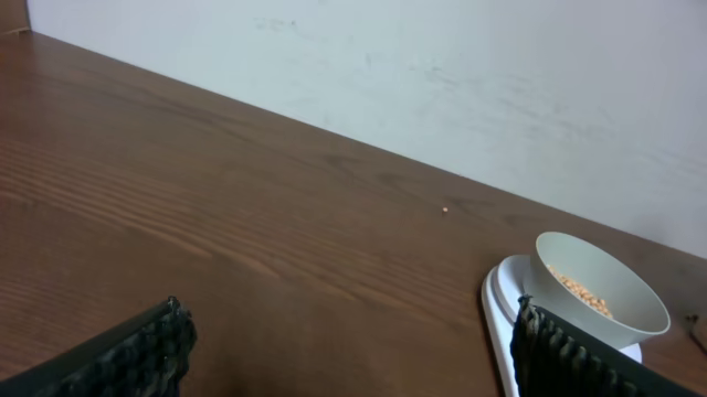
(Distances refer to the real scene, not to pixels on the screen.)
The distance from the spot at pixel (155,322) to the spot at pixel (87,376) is 0.019 meters.
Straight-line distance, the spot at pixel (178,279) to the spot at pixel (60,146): 0.217 meters.
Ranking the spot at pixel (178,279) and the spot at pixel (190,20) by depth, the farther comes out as the spot at pixel (190,20).
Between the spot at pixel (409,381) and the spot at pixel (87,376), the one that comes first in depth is the spot at pixel (87,376).
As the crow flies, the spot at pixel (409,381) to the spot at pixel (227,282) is 0.162 meters.
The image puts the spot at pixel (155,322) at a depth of 0.083 meters.
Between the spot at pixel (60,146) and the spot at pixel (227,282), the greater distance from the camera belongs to the spot at pixel (60,146).
